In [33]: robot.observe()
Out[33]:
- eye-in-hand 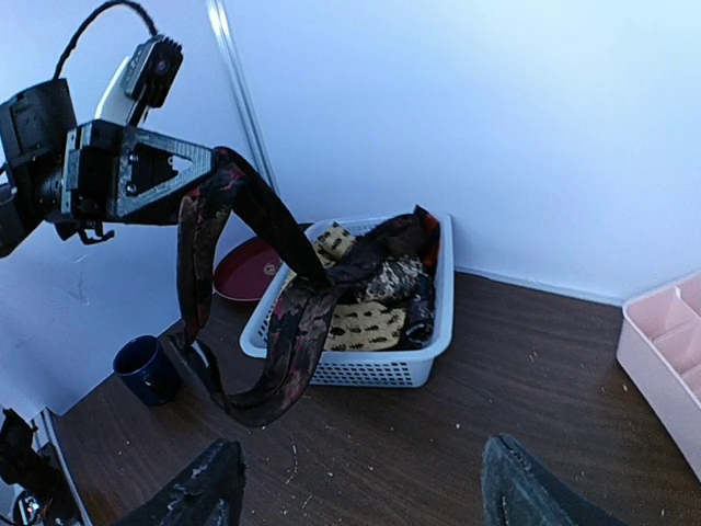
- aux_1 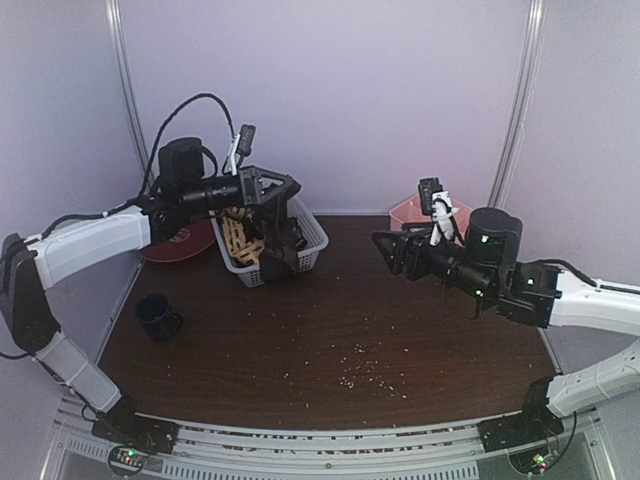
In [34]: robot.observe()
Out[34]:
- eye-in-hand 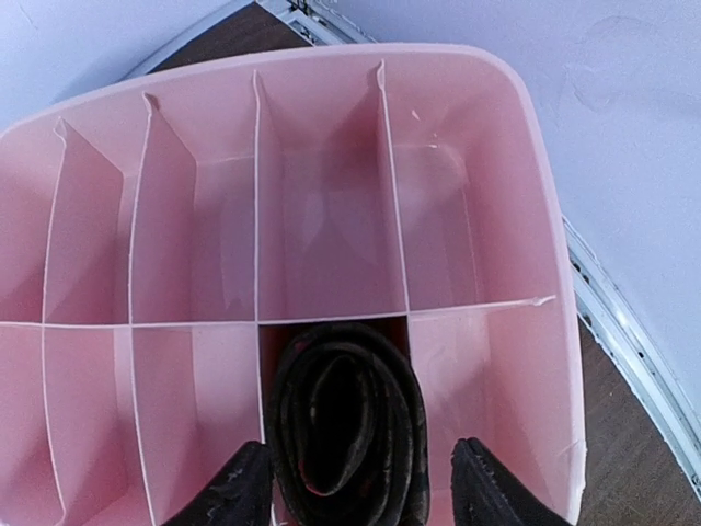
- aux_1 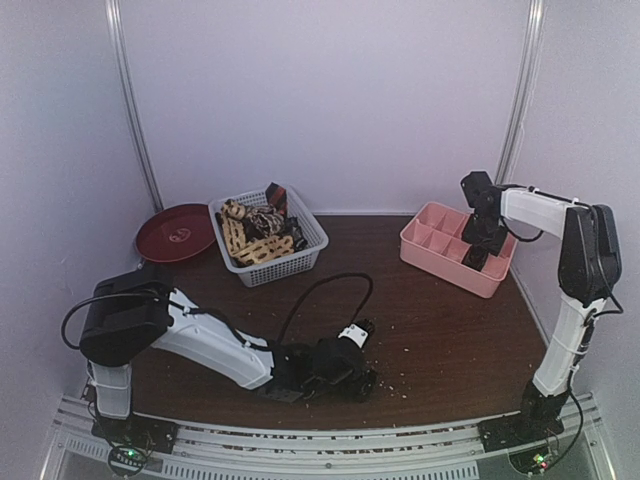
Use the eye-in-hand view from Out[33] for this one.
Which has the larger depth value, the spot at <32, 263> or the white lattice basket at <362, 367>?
It's the spot at <32, 263>.
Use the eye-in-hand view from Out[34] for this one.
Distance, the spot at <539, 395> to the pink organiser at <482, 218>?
It's about 0.106 metres.
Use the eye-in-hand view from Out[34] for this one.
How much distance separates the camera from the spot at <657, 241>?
Approximately 0.190 metres.
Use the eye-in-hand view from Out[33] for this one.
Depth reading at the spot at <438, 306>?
Depth: 0.456 metres.
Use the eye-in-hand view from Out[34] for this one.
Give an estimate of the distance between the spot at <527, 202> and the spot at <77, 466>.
I get 0.265 metres.
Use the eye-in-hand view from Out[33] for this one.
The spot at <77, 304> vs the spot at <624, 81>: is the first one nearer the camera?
No
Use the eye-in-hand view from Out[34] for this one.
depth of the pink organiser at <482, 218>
Maybe 0.208 metres.
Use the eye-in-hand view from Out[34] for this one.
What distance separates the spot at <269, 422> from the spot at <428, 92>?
My estimate is 0.171 metres.
